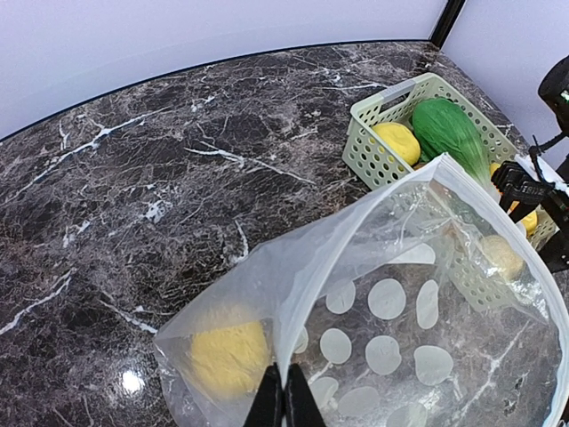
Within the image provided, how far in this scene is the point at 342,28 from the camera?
1.769 ft

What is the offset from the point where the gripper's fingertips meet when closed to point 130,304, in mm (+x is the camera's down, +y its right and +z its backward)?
(38, -152, -185)

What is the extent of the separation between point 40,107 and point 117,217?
289mm

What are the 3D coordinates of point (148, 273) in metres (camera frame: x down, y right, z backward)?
(0.062, -0.135, -0.296)

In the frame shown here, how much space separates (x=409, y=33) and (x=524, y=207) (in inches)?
21.85

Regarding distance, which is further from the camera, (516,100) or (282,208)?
(516,100)

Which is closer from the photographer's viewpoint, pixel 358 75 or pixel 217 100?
pixel 217 100

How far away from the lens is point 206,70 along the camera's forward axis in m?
0.454

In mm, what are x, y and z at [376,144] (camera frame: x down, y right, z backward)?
(-76, 108, -313)

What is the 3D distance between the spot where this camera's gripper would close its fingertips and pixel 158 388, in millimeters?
219

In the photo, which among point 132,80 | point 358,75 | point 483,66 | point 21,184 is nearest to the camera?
point 21,184

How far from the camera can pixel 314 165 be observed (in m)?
0.381

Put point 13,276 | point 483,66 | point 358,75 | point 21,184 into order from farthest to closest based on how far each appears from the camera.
point 483,66 > point 358,75 > point 21,184 > point 13,276

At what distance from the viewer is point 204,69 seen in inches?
17.87

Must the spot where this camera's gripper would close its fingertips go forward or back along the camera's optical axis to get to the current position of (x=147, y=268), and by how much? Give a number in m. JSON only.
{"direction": "forward", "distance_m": 0.205}

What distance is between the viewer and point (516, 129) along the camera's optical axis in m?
0.502

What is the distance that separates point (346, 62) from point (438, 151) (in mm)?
259

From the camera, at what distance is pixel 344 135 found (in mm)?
413

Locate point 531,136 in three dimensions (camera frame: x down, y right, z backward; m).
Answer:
(-0.181, 0.589, -0.519)

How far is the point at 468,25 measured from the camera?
0.554 metres

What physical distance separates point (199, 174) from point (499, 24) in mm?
741

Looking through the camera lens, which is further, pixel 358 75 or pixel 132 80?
pixel 358 75

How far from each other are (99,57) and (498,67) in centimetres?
82.9

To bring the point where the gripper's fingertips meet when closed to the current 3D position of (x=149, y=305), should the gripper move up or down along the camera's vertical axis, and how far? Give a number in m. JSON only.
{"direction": "down", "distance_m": 0.038}

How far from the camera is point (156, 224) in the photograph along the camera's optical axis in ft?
1.056

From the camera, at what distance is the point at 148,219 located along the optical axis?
32.4 centimetres

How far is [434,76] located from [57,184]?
55.5 cm
